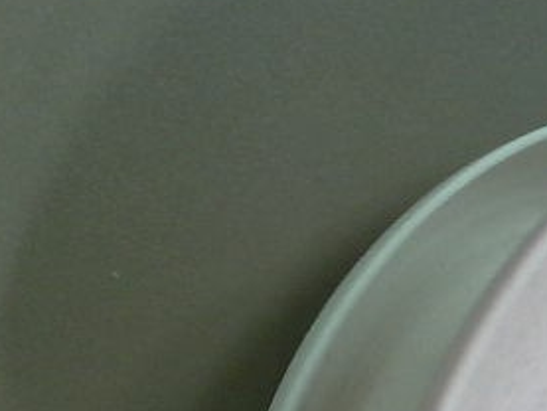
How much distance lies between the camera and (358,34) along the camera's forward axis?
21.6 cm

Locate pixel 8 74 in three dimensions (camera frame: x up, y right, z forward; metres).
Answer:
(0.025, -0.051, 0.179)

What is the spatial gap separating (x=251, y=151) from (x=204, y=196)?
0.015 metres

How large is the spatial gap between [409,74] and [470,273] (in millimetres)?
51

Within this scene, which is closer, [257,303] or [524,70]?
[257,303]

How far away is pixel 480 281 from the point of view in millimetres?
224

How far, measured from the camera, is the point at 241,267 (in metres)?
0.205

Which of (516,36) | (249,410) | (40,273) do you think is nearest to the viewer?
(40,273)

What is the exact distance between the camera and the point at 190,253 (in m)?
0.199

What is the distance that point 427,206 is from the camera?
21.4cm

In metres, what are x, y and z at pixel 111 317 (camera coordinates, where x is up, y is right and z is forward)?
(-0.023, -0.034, 0.192)

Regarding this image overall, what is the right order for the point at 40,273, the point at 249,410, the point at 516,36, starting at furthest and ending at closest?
the point at 516,36 > the point at 249,410 > the point at 40,273

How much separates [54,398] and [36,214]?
0.038m

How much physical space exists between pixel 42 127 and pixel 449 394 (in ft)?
0.307

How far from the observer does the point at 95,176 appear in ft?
0.618

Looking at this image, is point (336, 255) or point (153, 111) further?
point (336, 255)

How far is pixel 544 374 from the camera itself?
0.191m

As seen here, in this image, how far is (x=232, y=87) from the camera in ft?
0.662

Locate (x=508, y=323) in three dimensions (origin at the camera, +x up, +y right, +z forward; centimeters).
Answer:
(-2.4, 4.7, 18.3)

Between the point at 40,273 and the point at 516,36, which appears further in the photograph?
the point at 516,36

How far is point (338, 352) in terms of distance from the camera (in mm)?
205

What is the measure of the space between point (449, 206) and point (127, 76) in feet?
0.264
